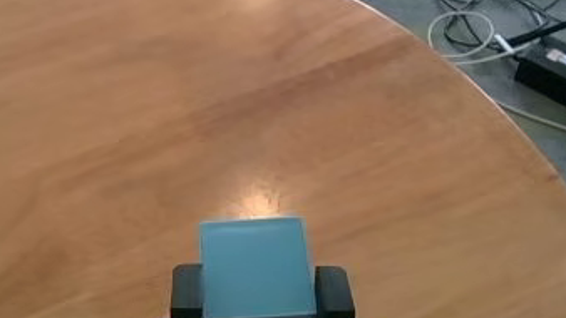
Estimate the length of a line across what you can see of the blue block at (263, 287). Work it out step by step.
Real span ≈ 2.8 cm
Endpoints: (204, 291), (311, 285)
Span in pixels = √((311 − 204)² + (291 − 285)²) = 107 px
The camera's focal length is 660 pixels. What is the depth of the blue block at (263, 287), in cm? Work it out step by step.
Depth = focal length × real span / span in pixels = 660 × 2.8 / 107 = 17.3 cm
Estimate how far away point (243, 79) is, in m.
0.38
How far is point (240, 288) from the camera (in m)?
0.17
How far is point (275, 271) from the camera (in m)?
0.18
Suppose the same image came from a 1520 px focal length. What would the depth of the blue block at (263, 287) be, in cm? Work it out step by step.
Depth = focal length × real span / span in pixels = 1520 × 2.8 / 107 = 39.8 cm
